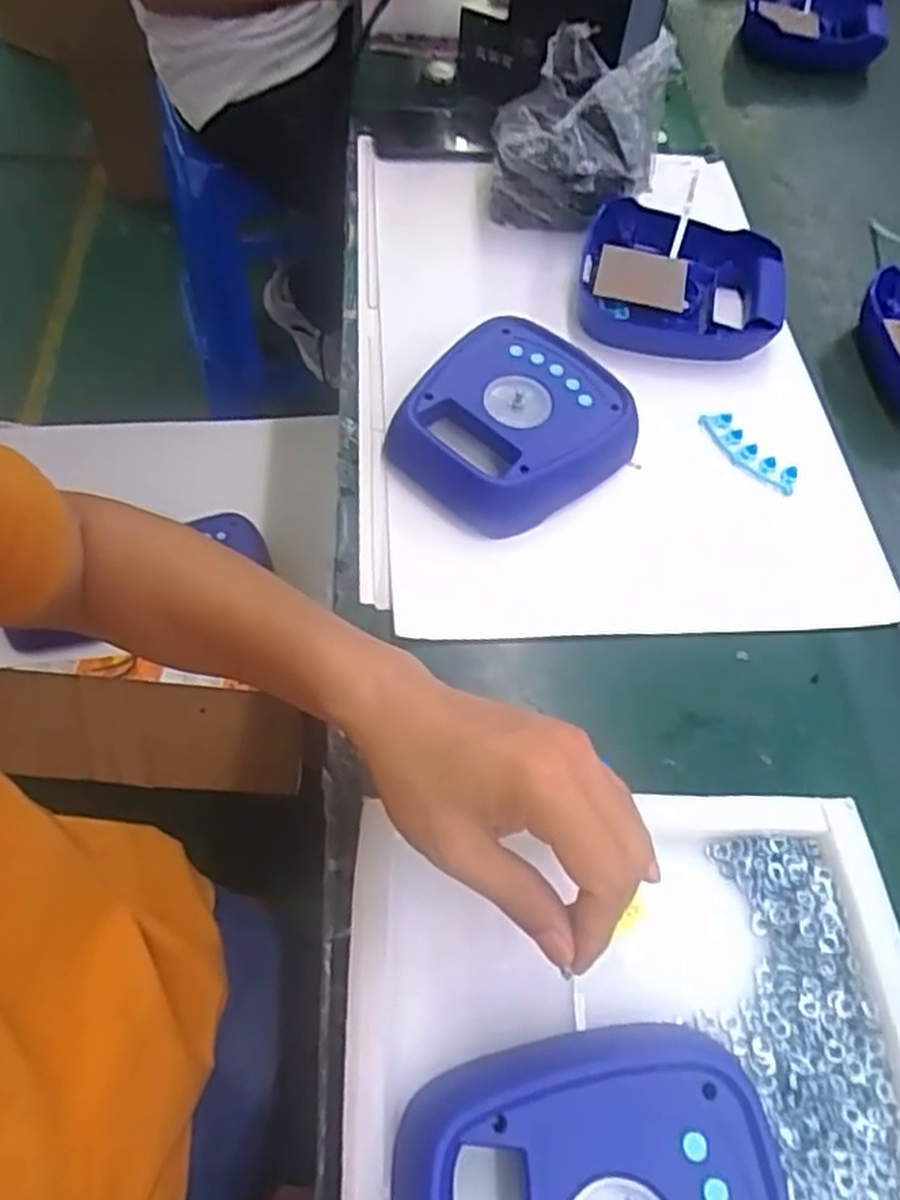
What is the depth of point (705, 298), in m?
0.673
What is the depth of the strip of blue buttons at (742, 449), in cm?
62.4
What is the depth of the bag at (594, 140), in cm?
72.8
